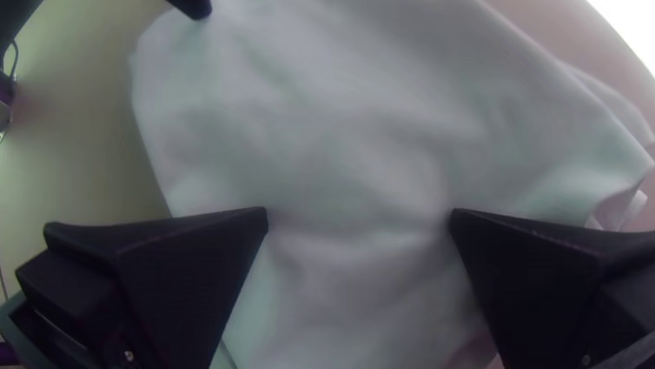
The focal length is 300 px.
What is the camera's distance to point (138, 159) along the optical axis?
0.19 metres

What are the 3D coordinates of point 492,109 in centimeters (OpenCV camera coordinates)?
(6.3, -2.8, 10.0)

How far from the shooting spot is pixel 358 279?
0.317ft

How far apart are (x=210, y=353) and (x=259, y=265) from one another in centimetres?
3.7

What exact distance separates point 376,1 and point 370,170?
7.9 cm

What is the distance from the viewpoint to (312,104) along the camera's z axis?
0.11m

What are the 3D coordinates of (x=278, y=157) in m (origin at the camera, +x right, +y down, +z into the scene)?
(-0.017, -0.009, 0.105)

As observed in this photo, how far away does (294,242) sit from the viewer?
10.3 cm

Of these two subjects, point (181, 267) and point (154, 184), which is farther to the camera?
point (154, 184)

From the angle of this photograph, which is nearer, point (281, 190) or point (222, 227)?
point (222, 227)

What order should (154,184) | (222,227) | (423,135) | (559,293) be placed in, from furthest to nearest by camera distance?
(154,184), (423,135), (222,227), (559,293)

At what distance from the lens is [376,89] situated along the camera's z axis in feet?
0.35

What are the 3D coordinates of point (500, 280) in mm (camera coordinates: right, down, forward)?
(46, 28, 70)

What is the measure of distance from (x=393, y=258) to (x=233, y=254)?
0.169 feet

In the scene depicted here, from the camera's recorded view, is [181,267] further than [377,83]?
No

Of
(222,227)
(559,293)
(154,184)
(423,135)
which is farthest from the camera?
(154,184)

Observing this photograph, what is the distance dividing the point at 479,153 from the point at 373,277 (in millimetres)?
59

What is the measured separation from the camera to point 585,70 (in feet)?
0.53

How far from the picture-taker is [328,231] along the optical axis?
10.1 cm

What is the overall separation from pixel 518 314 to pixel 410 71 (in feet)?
0.31

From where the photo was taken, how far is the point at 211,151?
0.11 meters

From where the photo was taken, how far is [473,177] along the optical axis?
10.0 centimetres

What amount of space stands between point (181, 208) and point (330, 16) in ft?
0.34
